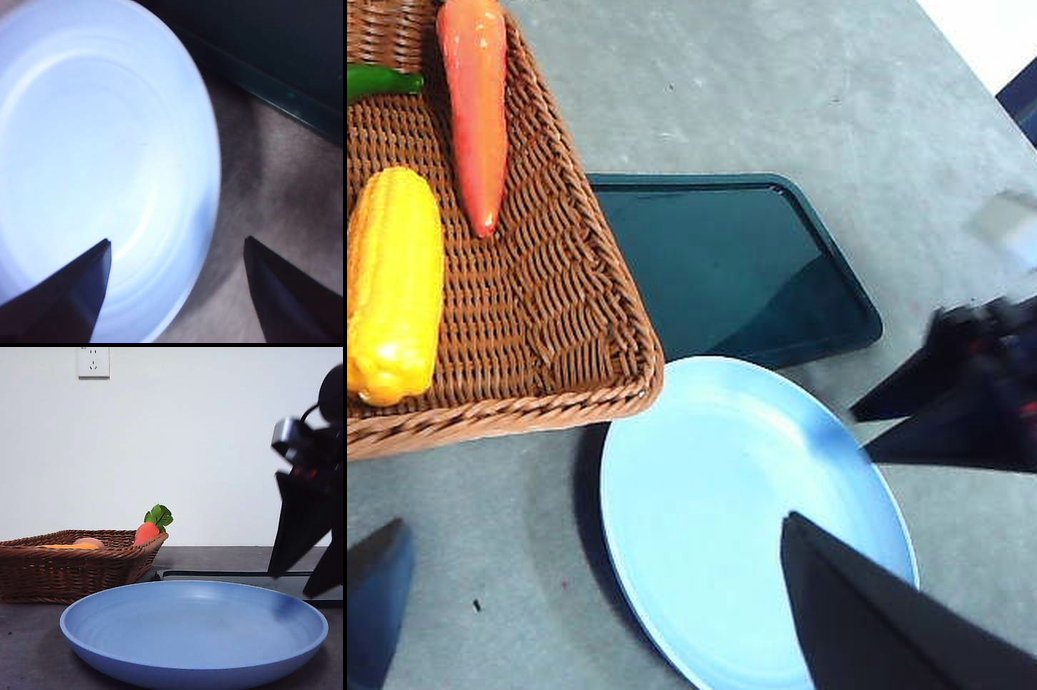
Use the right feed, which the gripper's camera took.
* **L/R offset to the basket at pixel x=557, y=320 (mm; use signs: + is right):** -23
